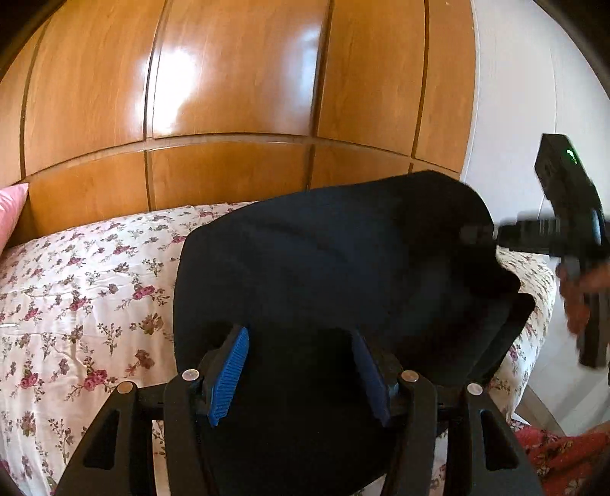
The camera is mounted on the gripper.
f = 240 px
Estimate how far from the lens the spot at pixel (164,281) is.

About 22.0 centimeters.

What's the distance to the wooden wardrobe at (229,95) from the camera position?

About 38.0 centimeters.

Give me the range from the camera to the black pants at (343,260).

About 17.1 centimeters.

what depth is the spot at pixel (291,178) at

About 54.3 centimeters.

